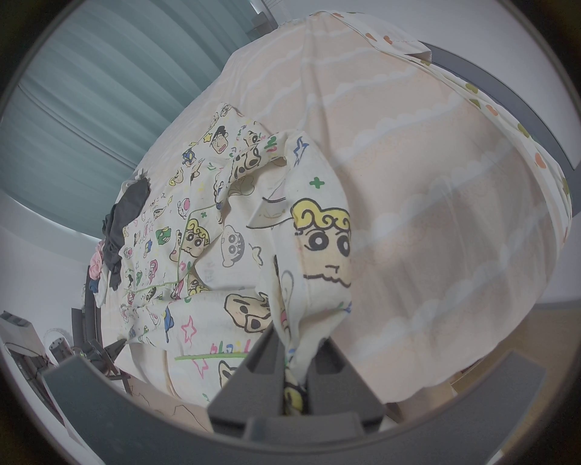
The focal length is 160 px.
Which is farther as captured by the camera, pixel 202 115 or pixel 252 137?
pixel 202 115

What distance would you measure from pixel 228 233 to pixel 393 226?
0.15 m

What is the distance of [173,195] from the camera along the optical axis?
0.24 meters

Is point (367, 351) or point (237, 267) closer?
point (367, 351)

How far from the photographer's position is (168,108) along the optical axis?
2.888 ft

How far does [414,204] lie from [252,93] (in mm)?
285

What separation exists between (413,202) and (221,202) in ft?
0.60

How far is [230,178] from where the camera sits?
0.489ft

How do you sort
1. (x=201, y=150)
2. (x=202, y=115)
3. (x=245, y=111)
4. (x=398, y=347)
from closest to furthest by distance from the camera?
(x=398, y=347) < (x=245, y=111) < (x=201, y=150) < (x=202, y=115)

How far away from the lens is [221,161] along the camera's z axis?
19.4 centimetres

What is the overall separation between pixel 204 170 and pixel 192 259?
12.5cm

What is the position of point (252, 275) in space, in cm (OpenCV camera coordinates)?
(-3.1, 3.5, 12.5)

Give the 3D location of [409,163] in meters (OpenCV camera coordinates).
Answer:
(0.102, -0.058, 0.106)

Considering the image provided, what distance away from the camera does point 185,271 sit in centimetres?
16.2

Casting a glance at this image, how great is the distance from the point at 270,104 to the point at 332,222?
220 mm

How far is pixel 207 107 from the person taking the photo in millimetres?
376

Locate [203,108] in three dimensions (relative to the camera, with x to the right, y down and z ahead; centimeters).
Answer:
(-29.0, -41.8, 39.7)

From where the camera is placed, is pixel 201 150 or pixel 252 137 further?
pixel 201 150

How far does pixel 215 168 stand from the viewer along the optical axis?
0.19 m

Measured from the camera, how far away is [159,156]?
1.775 ft

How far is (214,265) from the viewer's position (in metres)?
0.15

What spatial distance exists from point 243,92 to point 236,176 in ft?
0.69

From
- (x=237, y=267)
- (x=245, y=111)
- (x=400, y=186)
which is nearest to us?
(x=400, y=186)
